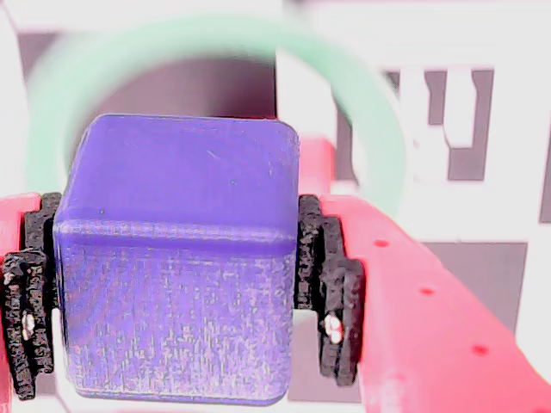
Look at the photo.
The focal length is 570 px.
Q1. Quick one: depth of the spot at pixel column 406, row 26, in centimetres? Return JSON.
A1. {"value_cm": 20.5}

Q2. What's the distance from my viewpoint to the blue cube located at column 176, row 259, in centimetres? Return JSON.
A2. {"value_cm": 9.5}

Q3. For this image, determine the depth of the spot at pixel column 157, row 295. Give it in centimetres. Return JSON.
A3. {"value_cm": 9.8}

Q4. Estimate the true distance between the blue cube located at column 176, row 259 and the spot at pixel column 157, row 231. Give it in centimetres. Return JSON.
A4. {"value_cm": 0.6}

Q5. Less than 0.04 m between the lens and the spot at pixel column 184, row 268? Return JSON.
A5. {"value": false}

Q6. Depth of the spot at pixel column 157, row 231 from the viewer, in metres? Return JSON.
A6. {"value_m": 0.094}

